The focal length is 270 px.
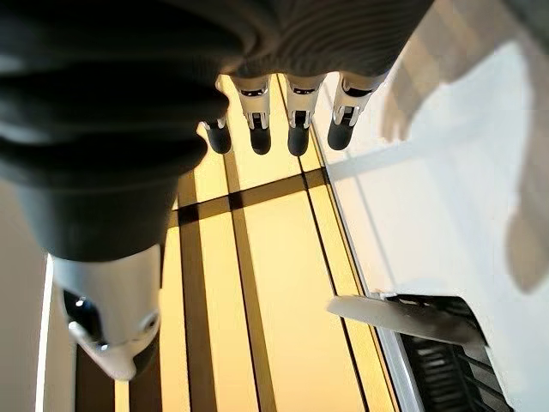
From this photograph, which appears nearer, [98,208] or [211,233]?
[98,208]

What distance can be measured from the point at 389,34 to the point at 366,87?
3.8 centimetres

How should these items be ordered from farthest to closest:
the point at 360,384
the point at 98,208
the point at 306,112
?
the point at 360,384 → the point at 306,112 → the point at 98,208

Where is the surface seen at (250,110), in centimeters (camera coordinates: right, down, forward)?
(-0.6, -6.1, 15.3)

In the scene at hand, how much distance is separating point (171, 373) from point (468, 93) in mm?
832

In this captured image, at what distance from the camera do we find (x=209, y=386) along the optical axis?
70.8cm

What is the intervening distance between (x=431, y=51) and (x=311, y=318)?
2.132 feet

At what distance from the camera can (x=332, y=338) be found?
27.00 inches

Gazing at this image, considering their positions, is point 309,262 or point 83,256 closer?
point 83,256

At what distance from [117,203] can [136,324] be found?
0.045 meters

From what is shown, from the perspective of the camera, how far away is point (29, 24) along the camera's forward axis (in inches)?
1.66

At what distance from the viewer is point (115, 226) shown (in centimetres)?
6.5

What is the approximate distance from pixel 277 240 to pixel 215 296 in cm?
23.7

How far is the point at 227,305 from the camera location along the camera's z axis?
0.760 metres

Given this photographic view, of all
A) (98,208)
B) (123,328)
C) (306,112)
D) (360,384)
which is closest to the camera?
(98,208)

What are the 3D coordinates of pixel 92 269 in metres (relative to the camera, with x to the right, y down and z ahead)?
(-0.043, 0.013, 0.070)

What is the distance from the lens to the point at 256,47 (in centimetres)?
6.7

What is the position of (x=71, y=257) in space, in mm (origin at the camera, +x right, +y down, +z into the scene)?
(-47, 9, 67)

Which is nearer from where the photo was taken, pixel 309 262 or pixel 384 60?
pixel 384 60

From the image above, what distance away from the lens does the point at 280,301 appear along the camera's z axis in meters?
0.739

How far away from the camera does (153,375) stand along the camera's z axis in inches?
28.95

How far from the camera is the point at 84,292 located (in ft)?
0.240

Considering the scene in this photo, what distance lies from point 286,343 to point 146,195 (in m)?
0.726
